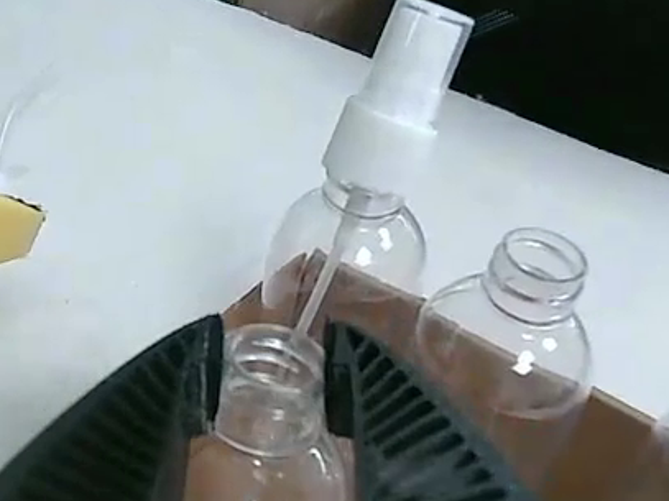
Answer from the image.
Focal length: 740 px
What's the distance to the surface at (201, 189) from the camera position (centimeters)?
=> It's 39.6 cm away.
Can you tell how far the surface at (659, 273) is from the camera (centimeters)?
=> The surface at (659, 273) sits about 39.3 cm away.
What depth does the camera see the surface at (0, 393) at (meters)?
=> That's 0.271 m.
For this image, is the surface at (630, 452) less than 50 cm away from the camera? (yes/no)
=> Yes
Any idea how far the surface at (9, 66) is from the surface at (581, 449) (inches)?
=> Roughly 16.0 in in a straight line.
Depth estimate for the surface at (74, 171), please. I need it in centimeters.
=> Close to 38.8 cm.
